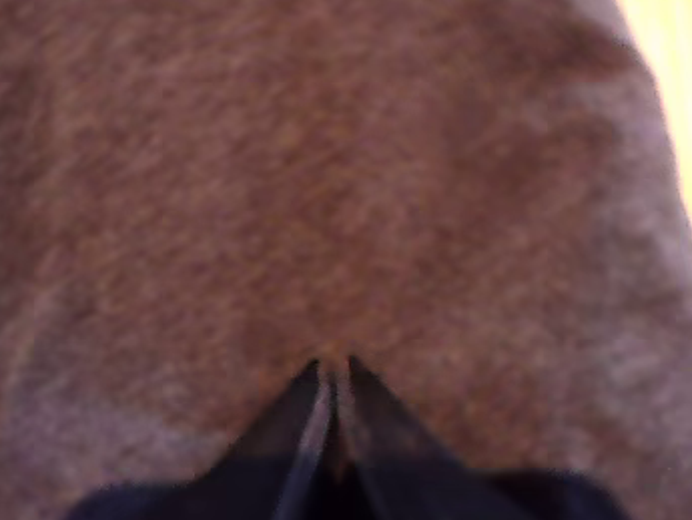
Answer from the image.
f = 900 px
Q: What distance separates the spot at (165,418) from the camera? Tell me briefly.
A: In this image, the depth of the spot at (165,418) is roughly 12.9 cm.
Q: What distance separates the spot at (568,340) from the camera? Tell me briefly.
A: In this image, the depth of the spot at (568,340) is roughly 12.5 cm.
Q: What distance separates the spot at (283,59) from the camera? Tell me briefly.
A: In this image, the depth of the spot at (283,59) is roughly 13.2 cm.
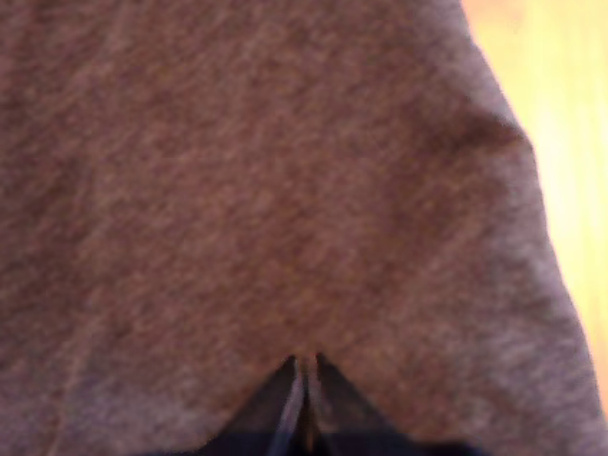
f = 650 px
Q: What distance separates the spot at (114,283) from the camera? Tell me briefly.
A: In this image, the depth of the spot at (114,283) is roughly 13.4 cm.
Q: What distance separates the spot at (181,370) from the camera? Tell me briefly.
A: In this image, the depth of the spot at (181,370) is roughly 12.9 cm.
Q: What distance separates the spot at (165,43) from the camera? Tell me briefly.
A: In this image, the depth of the spot at (165,43) is roughly 14.2 cm.
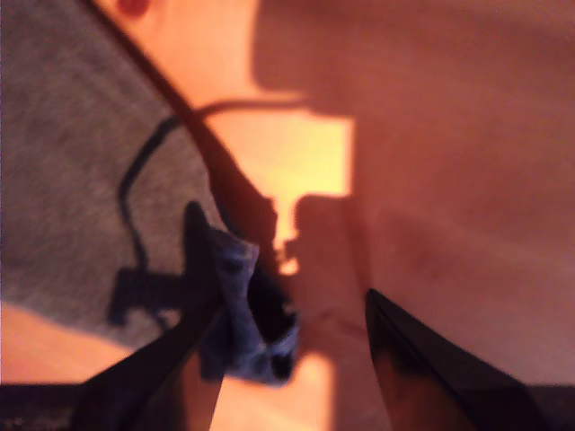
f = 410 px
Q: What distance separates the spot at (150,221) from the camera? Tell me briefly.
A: In this image, the depth of the spot at (150,221) is roughly 15.7 cm.
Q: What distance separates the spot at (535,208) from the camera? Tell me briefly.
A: In this image, the depth of the spot at (535,208) is roughly 11.2 cm.
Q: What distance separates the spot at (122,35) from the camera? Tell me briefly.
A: In this image, the depth of the spot at (122,35) is roughly 14.4 cm.
